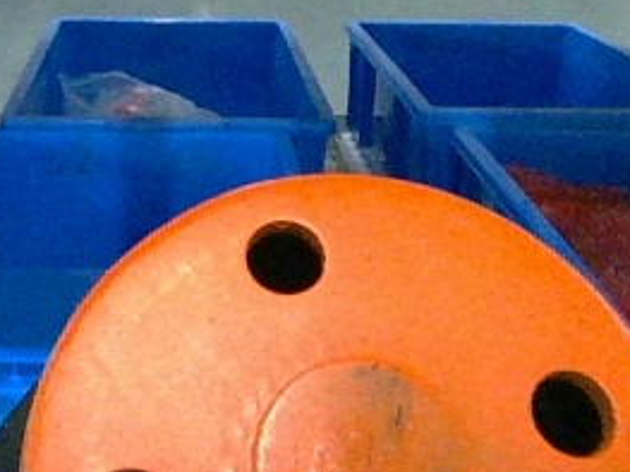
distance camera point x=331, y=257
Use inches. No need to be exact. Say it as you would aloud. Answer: three inches
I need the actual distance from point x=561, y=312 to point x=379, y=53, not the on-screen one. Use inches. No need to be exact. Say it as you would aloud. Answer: forty-eight inches
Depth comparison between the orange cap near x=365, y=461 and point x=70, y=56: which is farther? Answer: point x=70, y=56
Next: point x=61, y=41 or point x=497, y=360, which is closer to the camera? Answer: point x=497, y=360
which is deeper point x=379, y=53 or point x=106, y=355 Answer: point x=379, y=53
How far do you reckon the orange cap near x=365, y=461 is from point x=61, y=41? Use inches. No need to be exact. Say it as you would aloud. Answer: fifty-three inches
